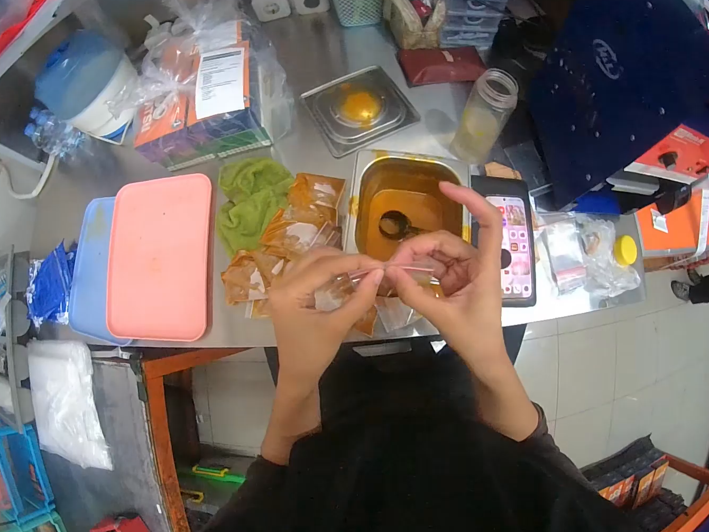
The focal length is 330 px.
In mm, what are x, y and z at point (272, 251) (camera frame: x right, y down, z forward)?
(-129, -23, 502)

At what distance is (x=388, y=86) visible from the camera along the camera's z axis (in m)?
0.55

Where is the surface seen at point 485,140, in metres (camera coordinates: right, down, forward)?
(0.206, -0.191, 0.445)

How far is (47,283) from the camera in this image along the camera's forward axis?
1.683 feet

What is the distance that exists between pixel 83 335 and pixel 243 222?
48.4 cm

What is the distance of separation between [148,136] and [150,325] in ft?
1.10

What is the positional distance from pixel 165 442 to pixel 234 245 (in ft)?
1.50

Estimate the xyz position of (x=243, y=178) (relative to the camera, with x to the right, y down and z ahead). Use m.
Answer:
(-0.190, -0.155, 0.529)

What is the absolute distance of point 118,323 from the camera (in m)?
0.48

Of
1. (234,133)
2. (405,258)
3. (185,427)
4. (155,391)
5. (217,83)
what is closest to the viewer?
(405,258)

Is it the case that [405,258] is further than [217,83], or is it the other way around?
[217,83]

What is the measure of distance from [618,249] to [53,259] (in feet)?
4.00

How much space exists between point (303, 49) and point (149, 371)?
0.84m

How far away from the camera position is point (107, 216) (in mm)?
568

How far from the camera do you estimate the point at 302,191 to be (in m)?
0.51

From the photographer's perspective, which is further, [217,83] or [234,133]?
[234,133]

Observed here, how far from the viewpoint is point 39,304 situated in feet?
1.66

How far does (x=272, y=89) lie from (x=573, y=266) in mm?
647

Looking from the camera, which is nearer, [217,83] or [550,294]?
[217,83]

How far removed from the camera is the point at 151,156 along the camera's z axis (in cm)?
46.7

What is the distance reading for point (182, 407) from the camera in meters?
1.12

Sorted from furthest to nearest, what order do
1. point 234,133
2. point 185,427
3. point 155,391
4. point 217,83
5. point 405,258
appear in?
point 185,427 → point 155,391 → point 234,133 → point 217,83 → point 405,258

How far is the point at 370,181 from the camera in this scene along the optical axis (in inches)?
18.06
